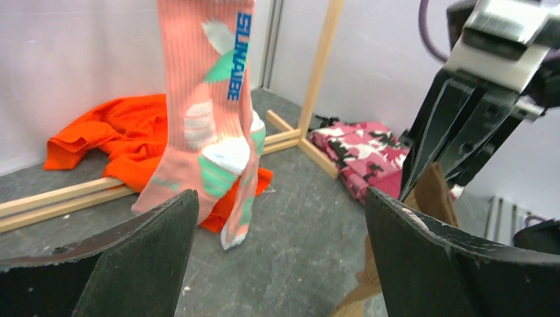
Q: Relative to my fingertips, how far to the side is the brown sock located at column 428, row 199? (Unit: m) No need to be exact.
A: right: 0.11
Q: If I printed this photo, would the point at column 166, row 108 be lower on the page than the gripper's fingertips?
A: no
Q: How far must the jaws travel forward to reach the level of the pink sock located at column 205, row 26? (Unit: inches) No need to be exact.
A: 7
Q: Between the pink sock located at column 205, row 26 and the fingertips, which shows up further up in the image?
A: the pink sock located at column 205, row 26
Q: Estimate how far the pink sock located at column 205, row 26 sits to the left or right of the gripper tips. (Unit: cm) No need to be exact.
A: left: 7
